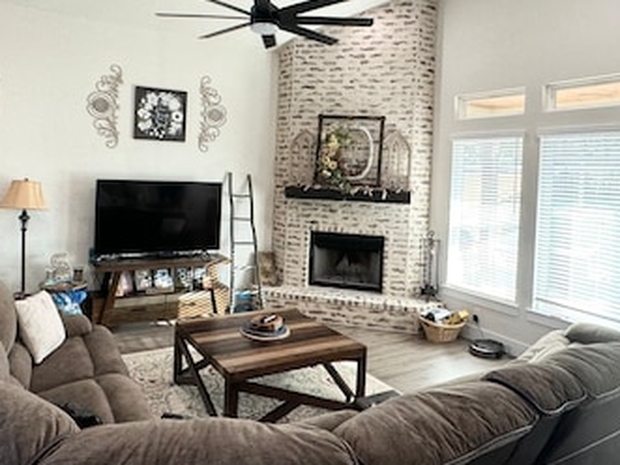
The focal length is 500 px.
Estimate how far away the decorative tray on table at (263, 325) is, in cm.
348.4
